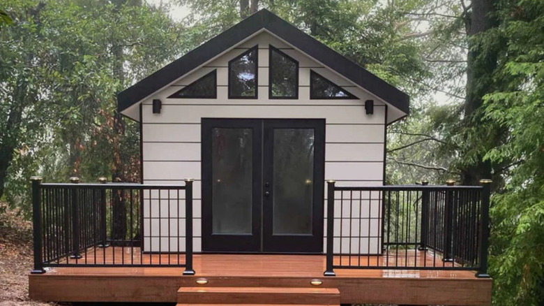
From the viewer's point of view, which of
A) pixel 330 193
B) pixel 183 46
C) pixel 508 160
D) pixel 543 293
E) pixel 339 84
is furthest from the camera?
pixel 183 46

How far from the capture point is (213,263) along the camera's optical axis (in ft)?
15.5

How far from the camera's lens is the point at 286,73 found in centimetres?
520

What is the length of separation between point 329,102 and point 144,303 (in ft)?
11.1

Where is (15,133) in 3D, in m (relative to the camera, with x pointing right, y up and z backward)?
(-5.41, 0.42, -8.14)

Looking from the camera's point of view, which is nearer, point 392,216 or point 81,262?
point 81,262

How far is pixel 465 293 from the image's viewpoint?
13.5 feet

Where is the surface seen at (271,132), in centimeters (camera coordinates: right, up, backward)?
(0, 28, -518)

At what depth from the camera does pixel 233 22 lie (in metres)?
11.3

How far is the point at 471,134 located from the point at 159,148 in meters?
6.51

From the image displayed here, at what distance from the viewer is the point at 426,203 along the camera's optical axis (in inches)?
210

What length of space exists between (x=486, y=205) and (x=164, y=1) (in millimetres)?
11922

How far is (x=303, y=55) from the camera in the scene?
5.14m

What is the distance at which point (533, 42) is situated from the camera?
6.81m

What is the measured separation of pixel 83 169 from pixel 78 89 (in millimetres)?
1816

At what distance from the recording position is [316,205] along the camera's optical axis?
16.9ft

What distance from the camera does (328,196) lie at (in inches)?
162

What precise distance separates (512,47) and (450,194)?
382cm

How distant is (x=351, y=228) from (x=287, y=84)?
6.96 ft

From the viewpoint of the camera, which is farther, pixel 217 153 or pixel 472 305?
pixel 217 153

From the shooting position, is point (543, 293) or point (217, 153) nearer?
point (217, 153)

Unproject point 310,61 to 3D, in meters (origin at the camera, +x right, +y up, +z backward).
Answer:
(0.51, 1.21, -5.14)

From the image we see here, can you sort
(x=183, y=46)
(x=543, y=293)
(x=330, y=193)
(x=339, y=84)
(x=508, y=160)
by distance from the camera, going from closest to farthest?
(x=330, y=193)
(x=339, y=84)
(x=543, y=293)
(x=508, y=160)
(x=183, y=46)
